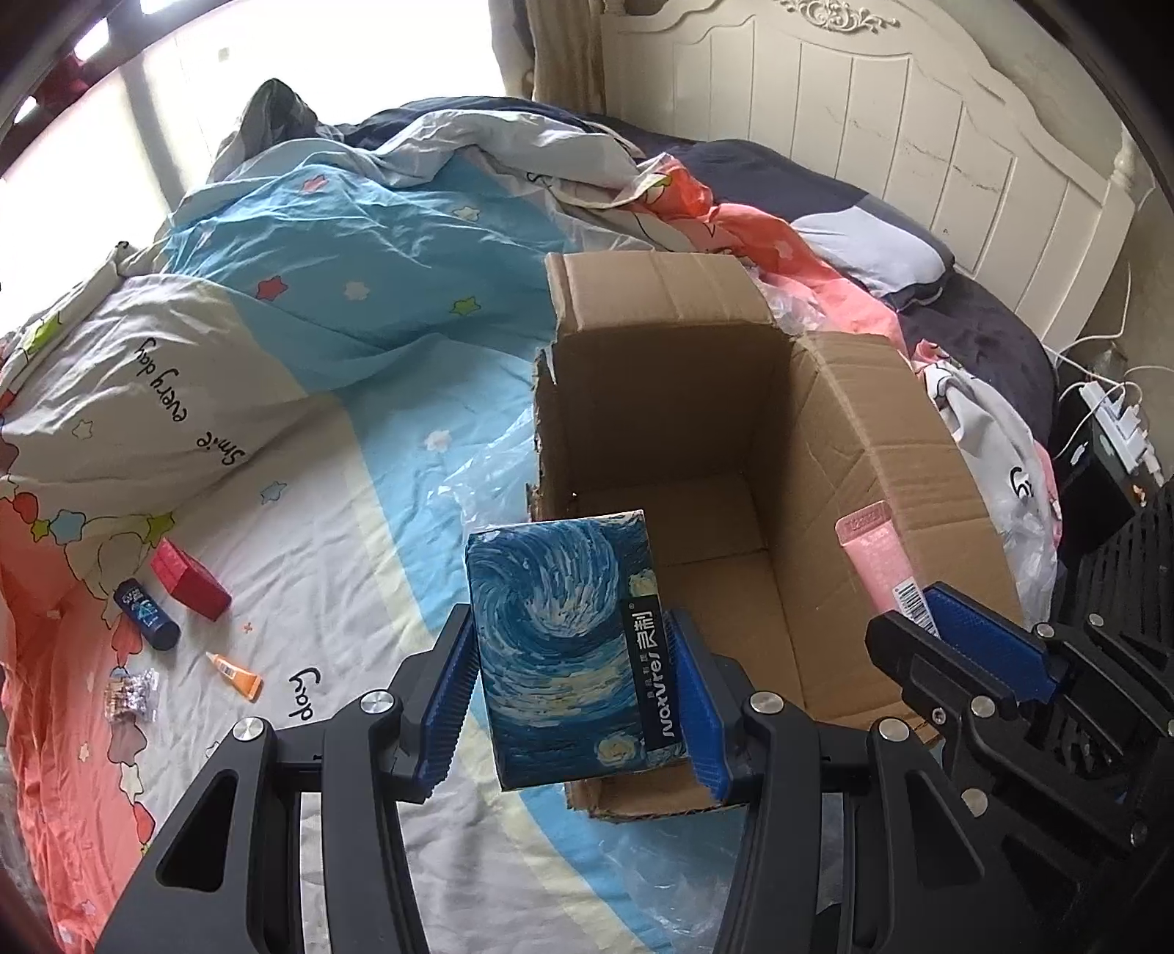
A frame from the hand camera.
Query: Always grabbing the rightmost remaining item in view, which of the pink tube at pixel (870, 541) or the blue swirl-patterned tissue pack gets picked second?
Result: the blue swirl-patterned tissue pack
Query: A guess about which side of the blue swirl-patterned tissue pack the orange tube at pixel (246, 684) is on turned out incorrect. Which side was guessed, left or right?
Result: right
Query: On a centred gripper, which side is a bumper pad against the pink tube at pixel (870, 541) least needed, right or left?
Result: left
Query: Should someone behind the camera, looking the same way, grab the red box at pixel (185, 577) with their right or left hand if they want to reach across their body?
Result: right
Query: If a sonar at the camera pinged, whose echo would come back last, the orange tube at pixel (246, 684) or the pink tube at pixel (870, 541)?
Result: the orange tube
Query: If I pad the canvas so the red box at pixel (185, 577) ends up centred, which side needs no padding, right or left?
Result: right
